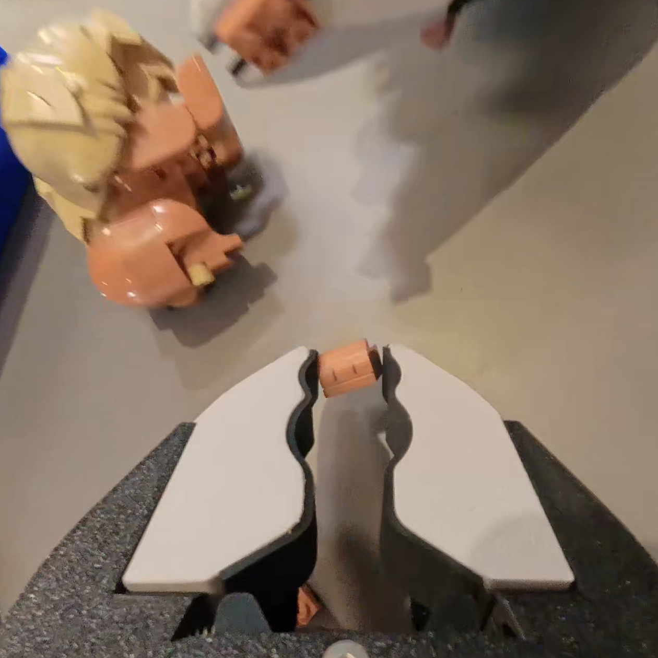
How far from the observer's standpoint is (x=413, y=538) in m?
0.064

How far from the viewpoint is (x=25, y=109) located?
153 mm

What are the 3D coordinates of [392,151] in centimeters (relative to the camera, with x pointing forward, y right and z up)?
(19.1, 2.9, 7.4)

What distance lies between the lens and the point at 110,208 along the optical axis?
0.184 m

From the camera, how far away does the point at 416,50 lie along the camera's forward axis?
206 millimetres

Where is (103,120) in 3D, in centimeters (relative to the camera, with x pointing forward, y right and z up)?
(15.7, -7.5, 6.8)

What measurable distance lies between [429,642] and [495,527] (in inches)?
0.99

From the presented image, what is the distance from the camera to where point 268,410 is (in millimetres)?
97

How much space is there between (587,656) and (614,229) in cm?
14.0

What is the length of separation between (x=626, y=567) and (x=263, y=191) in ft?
0.646

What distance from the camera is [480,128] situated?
179 millimetres

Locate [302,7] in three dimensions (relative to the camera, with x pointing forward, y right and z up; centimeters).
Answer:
(9.8, -0.5, 6.6)

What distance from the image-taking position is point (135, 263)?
0.534ft

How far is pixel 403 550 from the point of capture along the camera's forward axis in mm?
66

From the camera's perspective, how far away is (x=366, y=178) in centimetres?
19.1

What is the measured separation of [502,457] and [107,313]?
0.205 m
